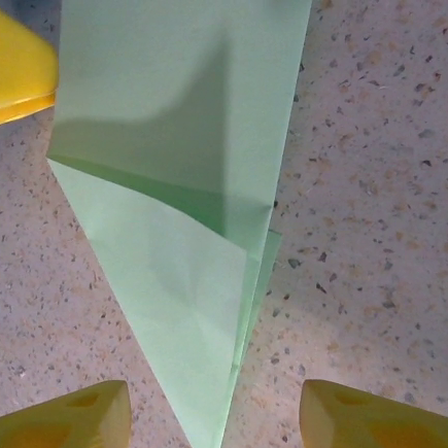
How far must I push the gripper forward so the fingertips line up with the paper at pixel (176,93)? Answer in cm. 8.8 cm or so.
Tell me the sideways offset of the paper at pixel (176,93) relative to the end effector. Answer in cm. Roughly 1.3 cm left for the paper at pixel (176,93).
